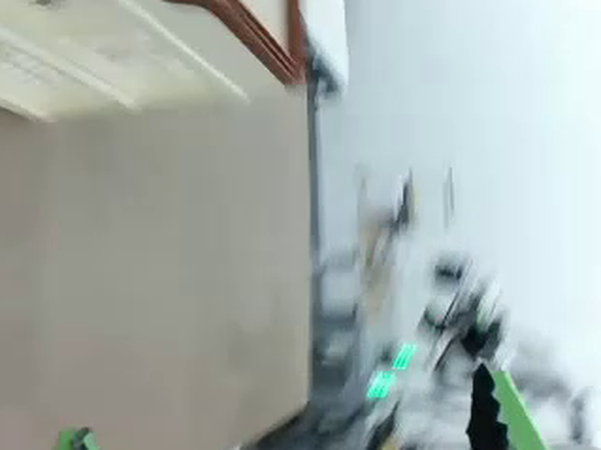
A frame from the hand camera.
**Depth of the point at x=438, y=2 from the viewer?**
It's roughly 14.5 feet from the lens.

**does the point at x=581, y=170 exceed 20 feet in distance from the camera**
Nope

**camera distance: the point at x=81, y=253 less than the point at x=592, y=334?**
Yep

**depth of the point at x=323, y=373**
Estimated at 8.9 feet.

